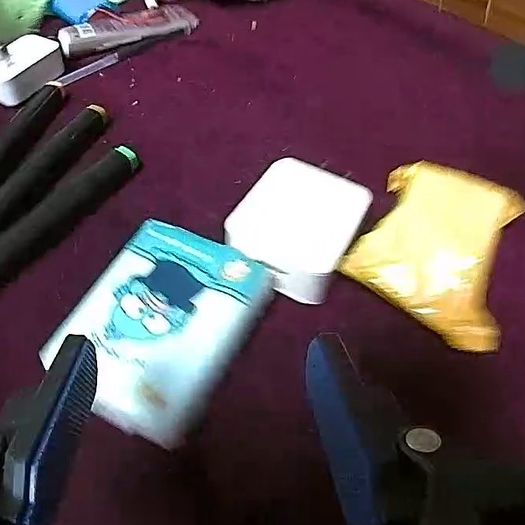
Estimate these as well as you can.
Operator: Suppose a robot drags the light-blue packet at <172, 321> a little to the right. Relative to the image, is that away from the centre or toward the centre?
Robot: toward the centre
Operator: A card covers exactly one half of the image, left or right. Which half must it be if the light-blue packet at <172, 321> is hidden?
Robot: left
